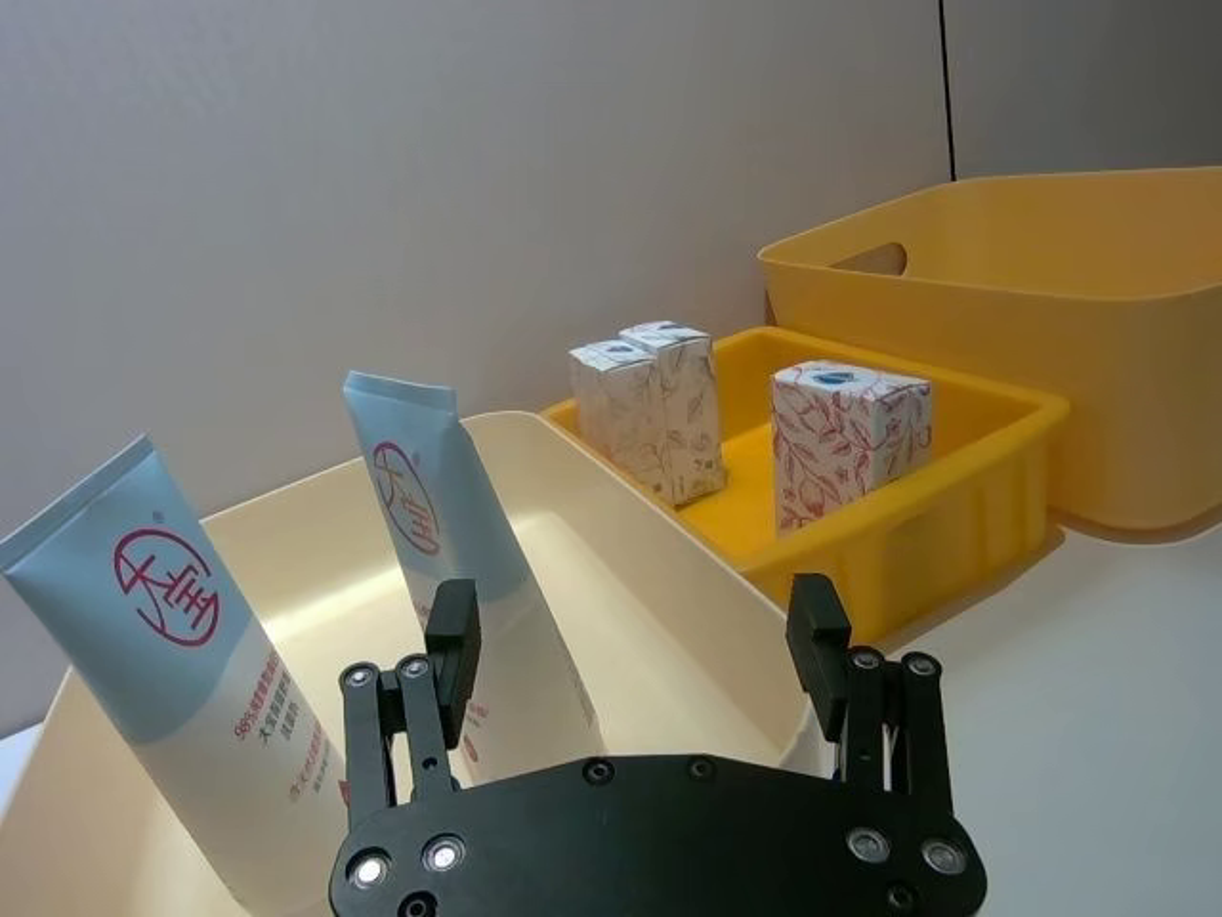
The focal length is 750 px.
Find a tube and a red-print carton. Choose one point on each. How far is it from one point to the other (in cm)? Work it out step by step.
Tube: at (121, 572), depth ≈ 20.2 cm
Red-print carton: at (850, 425), depth ≈ 30.3 cm
Gap across the image ≈ 23.4 cm
Depth gap = 30.3 - 20.2 = 10.1 cm
Distance = √(gap across the image² + depth gap²) = √(23.4² + 10.1²) = 25.5 cm
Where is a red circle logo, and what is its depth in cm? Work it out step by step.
Pixel: (163, 572)
Opposite edges: (122, 538), (214, 630)
Apparent size = √((214 - 122)² + (630 - 538)²) = 130 px
Physical size ≈ 3.7 cm
Distance = focal length · physical size / apparent size = 750 · 3.7 / 130 = 21.3 cm
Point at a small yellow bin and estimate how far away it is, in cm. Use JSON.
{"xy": [923, 539], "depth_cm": 30.7}
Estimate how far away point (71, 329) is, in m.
0.389
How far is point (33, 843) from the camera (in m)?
0.246
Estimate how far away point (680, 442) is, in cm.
44.1
